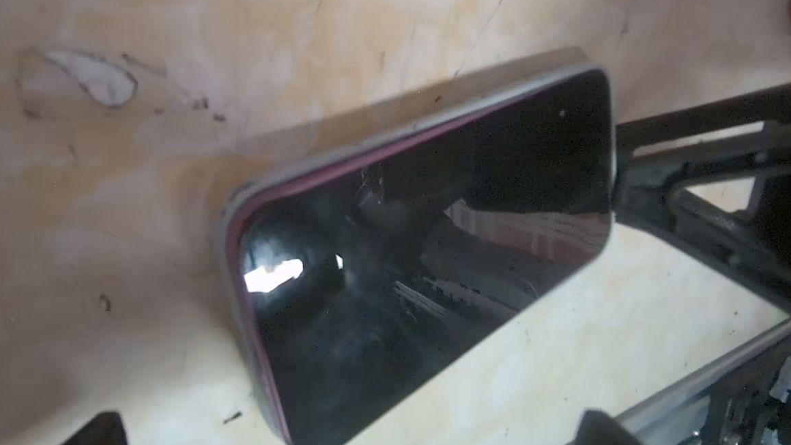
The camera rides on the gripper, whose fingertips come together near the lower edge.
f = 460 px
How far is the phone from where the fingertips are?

About 2.0 inches from the phone.

